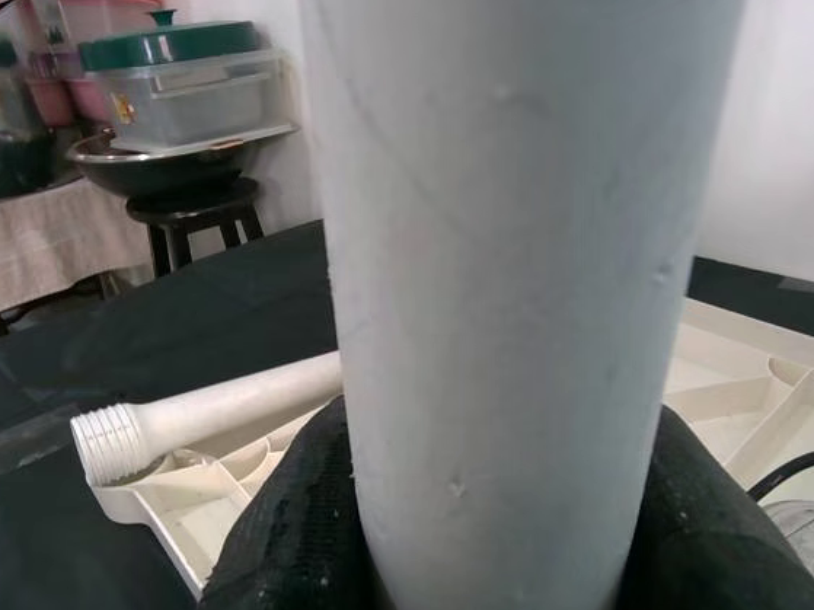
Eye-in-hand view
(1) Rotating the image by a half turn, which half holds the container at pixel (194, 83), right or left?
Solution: Right
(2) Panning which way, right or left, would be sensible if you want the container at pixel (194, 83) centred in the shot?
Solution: Left
